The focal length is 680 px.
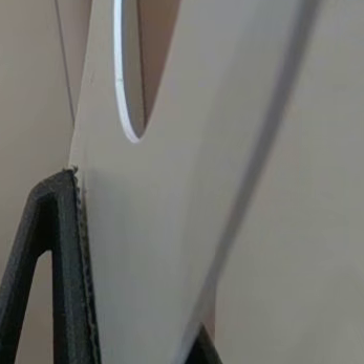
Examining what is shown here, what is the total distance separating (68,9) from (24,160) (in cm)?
18.3

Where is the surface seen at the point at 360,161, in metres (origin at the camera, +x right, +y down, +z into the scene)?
(0.089, -0.009, 0.387)

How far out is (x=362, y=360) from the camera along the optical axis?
1.473 feet

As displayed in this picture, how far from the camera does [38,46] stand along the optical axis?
74.4 cm

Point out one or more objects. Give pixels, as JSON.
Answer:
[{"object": "sign", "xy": [182, 198]}]

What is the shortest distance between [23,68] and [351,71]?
45.9 centimetres

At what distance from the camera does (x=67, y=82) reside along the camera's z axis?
2.553 ft

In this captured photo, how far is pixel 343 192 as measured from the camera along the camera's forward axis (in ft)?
1.340

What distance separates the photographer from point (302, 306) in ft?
1.628

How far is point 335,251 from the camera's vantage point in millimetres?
436

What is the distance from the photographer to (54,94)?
0.781m

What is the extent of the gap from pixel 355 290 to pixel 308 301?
0.063 metres

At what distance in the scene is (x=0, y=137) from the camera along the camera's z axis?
774 mm

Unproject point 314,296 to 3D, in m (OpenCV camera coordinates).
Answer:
(0.083, 0.076, 0.475)
